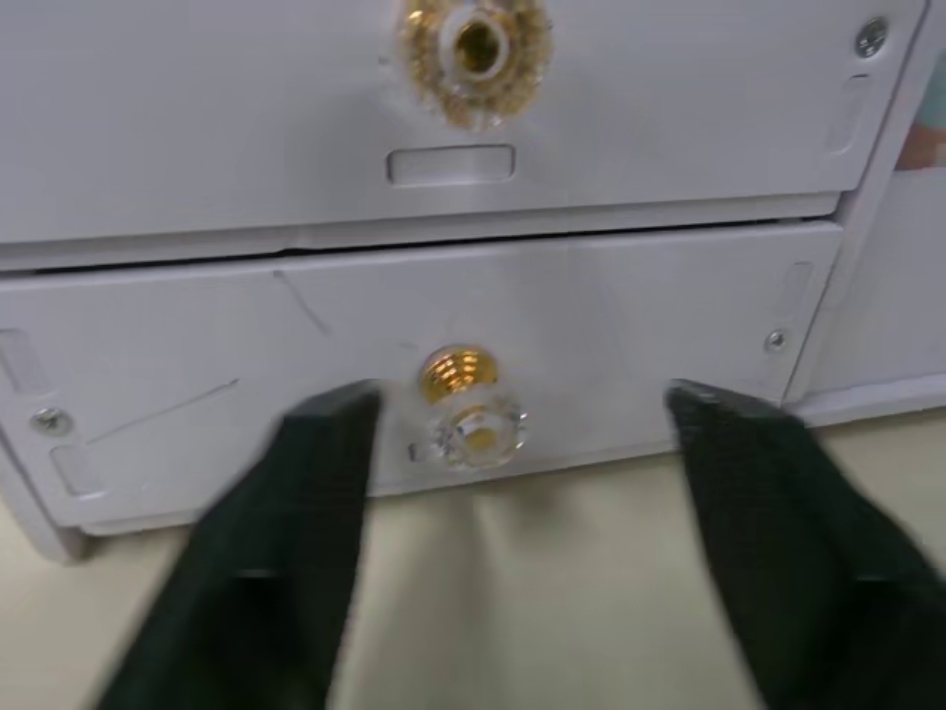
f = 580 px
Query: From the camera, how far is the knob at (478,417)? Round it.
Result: It's about 4 in away.
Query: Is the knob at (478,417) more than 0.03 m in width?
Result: No.
